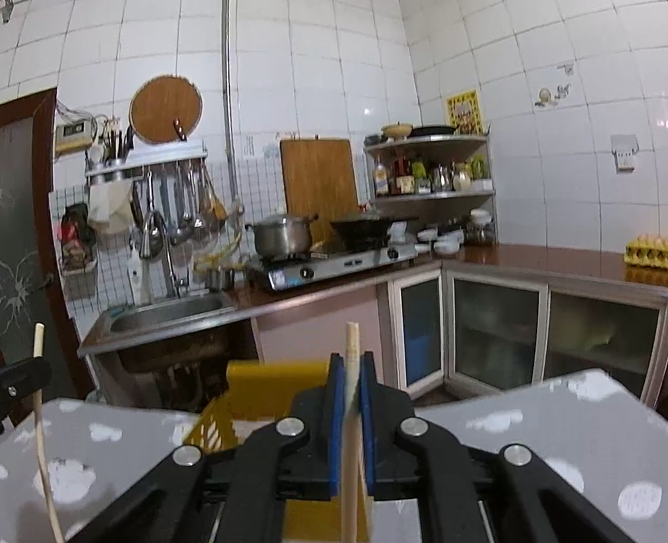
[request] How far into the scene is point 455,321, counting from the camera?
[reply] 153.2 centimeters
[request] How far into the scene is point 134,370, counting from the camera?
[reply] 100.0 centimeters
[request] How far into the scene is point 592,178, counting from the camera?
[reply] 123.8 centimeters
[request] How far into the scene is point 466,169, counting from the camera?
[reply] 178.5 centimeters
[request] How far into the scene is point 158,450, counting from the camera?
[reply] 38.7 centimeters
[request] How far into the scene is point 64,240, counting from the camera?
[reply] 115.2 centimeters
